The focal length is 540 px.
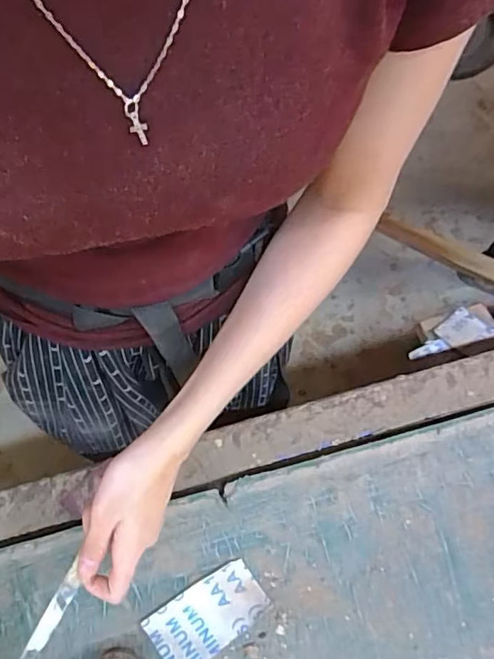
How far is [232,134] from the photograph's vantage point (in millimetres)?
193

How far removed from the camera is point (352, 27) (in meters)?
0.19

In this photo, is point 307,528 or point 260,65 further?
point 307,528

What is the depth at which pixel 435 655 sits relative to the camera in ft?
1.54

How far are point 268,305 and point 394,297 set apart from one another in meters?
1.13

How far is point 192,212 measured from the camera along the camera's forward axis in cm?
21.7

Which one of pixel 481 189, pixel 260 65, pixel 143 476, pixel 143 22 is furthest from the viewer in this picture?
pixel 481 189

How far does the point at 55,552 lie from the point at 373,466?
296 mm

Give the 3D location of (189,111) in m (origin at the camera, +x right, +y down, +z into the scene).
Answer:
(-0.020, -0.072, 0.183)

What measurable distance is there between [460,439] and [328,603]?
19.5 centimetres

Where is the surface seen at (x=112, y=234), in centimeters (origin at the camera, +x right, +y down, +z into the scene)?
(-5.5, -3.8, 21.5)

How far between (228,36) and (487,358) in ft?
1.65

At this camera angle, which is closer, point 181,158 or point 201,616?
point 181,158

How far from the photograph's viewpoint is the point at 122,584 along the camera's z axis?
1.189ft

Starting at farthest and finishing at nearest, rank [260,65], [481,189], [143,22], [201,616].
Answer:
[481,189]
[201,616]
[260,65]
[143,22]

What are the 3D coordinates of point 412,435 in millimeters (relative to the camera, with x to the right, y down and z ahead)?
(147, 99, 516)

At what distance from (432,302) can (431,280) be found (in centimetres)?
6.7

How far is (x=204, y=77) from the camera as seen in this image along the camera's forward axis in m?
0.18

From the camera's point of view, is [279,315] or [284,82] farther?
[279,315]

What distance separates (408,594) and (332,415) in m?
0.17

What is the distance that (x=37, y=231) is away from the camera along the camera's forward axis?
197 millimetres

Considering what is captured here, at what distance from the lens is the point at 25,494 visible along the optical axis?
1.570 feet

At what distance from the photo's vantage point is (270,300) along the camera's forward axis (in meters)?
0.37
